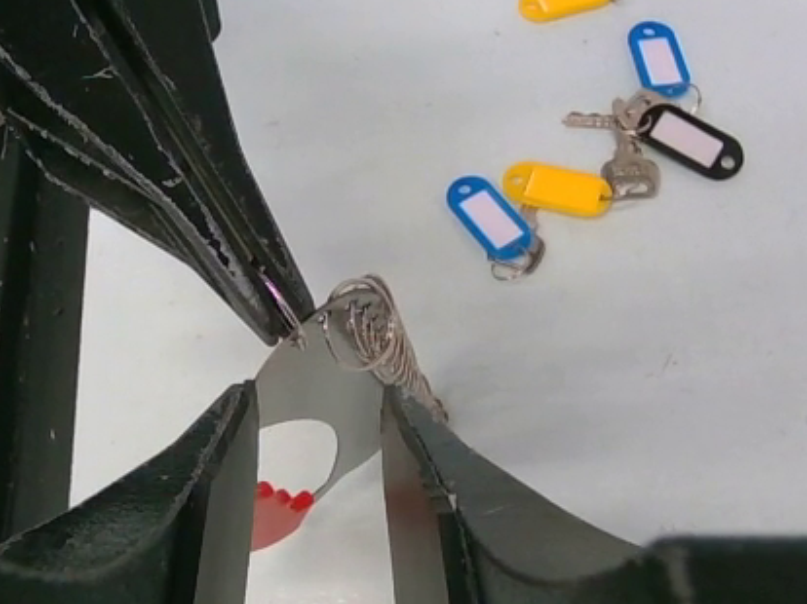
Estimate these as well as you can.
### Can you estimate how wide the blue-tagged key near (655, 45) actually is (centimetres)?
2.3 centimetres.

### Depth reading at the blue-tagged key near (655, 45)?
1: 114.4 centimetres
2: 64.9 centimetres
3: 201.6 centimetres
4: 36.8 centimetres
4: 36.8 centimetres

### How far into the scene is the yellow-tagged key near (531, 184), counting from the camera?
1: 18.5 centimetres
2: 65.0 centimetres
3: 34.6 centimetres
3: 34.6 centimetres

